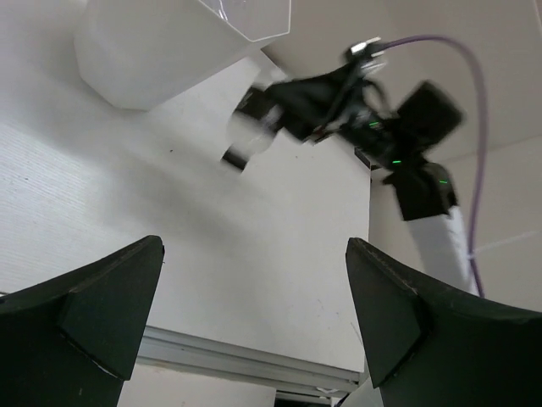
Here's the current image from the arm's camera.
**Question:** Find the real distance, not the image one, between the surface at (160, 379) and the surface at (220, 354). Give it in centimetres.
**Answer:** The distance is about 12.2 centimetres.

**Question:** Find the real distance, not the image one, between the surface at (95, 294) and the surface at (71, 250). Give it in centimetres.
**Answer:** The distance is about 42.9 centimetres.

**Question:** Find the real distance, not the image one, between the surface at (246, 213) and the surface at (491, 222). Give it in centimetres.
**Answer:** The distance is about 67.9 centimetres.

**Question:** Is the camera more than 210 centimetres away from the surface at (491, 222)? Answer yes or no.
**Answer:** No.

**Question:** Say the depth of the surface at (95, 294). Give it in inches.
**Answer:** About 3.7 inches.

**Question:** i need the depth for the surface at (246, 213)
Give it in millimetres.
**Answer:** Close to 709 millimetres.

